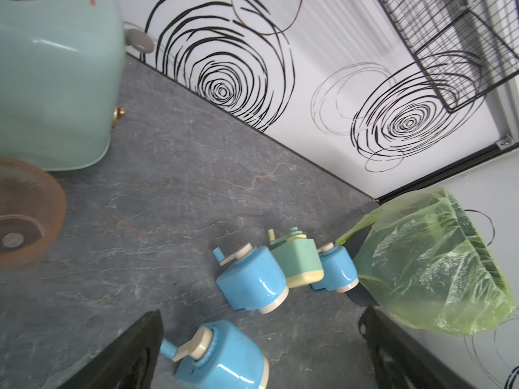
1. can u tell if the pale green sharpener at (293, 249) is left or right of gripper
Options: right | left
right
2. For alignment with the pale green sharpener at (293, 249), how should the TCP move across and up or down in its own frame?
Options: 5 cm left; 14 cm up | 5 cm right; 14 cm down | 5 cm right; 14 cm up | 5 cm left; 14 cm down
5 cm right; 14 cm down
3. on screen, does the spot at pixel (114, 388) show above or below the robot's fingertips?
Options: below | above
below
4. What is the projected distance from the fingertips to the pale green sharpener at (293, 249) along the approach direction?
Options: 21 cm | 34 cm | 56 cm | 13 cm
21 cm
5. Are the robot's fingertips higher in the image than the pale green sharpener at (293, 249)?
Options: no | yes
no
